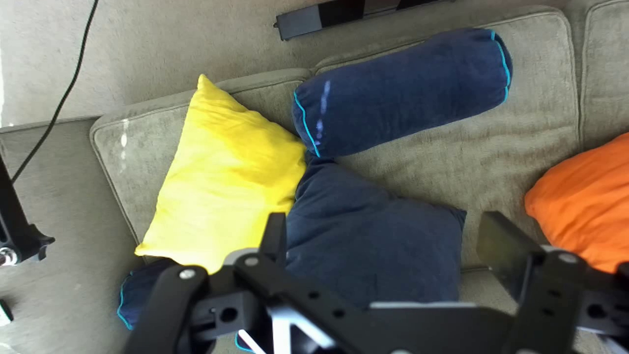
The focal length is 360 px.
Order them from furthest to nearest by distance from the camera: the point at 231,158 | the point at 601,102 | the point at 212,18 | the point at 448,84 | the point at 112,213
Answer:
the point at 212,18 > the point at 112,213 > the point at 601,102 > the point at 231,158 > the point at 448,84

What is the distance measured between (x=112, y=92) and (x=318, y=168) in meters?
1.000

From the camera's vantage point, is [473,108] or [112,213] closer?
[473,108]

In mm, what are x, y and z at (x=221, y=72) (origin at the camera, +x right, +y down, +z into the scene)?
(-335, -380, 1276)

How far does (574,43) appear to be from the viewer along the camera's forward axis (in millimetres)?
769

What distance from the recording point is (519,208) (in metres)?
0.845

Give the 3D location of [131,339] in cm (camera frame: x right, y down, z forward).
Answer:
(-4.2, 3.7, 8.3)

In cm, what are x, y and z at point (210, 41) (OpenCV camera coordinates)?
(-36.6, -47.8, 124.7)

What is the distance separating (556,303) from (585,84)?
2.956 feet

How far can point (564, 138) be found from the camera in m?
0.806

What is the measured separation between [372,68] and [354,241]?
0.327m

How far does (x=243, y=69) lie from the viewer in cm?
126.4

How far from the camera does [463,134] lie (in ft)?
2.697

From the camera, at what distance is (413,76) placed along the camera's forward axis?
662mm

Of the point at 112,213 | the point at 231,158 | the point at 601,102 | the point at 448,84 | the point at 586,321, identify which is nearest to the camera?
the point at 586,321

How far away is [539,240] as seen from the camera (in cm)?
85.8

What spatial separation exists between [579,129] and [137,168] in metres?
1.044

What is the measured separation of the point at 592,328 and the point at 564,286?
3.5cm

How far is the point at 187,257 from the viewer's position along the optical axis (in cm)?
78.8

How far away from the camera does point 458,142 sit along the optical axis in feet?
2.714

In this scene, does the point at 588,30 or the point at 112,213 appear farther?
the point at 112,213

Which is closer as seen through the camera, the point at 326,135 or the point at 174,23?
the point at 326,135

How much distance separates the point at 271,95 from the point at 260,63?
47.0 cm
